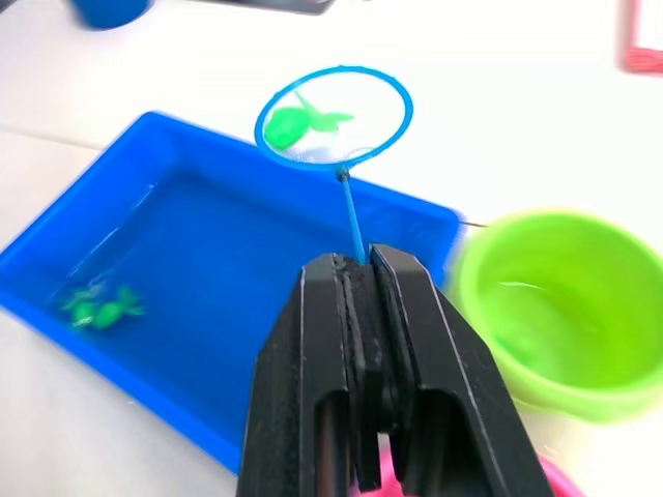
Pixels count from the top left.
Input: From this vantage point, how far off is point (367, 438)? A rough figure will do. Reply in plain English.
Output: The camera is separated from point (367, 438) by 64mm.
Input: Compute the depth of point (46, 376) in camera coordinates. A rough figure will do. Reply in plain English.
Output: The range from the camera to point (46, 376) is 285mm.
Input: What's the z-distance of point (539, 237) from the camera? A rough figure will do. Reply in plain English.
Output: Point (539, 237) lies at roughly 238mm from the camera.
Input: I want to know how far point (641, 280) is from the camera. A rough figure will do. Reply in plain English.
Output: The depth of point (641, 280) is 214mm.
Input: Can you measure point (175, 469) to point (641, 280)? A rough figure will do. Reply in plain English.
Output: The real-world distance between point (175, 469) and point (641, 280) is approximately 288mm.
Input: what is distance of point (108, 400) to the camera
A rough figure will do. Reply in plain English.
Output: The z-distance from the camera to point (108, 400) is 272mm.
